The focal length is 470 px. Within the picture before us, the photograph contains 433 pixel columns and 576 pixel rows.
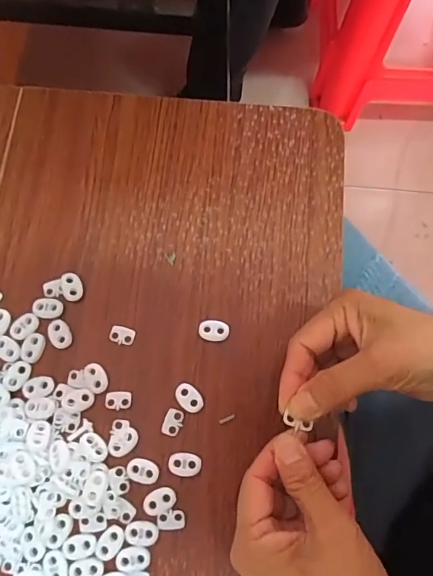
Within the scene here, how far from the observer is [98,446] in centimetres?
33.1

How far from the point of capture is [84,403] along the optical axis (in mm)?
341

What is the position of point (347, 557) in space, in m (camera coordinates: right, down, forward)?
(0.065, 0.134, 0.227)

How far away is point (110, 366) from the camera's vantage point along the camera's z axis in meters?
0.352

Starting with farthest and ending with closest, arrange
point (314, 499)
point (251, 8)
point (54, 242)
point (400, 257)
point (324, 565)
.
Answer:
point (400, 257) → point (251, 8) → point (54, 242) → point (314, 499) → point (324, 565)

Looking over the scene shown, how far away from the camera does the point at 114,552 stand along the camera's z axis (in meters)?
0.312

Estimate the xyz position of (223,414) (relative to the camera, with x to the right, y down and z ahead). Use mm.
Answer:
(6, 93, 339)

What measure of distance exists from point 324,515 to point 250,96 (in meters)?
0.993

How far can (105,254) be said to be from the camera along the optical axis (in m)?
0.381

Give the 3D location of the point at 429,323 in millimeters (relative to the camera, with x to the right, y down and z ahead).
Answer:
(129, 21, 280)

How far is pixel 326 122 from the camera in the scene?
414mm

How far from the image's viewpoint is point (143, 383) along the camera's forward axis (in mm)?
349

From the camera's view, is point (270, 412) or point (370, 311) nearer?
point (370, 311)

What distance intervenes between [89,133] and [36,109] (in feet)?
0.173

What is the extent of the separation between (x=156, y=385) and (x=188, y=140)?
0.692ft

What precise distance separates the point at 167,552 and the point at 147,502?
0.035 metres

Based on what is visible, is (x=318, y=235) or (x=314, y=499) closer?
(x=314, y=499)

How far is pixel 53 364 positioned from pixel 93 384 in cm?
3.5

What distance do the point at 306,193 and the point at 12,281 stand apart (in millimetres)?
250

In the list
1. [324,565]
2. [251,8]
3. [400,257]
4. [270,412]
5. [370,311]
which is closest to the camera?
[324,565]

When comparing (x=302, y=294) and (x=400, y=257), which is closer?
(x=302, y=294)

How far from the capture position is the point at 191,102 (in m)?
0.419

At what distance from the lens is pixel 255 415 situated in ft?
1.115
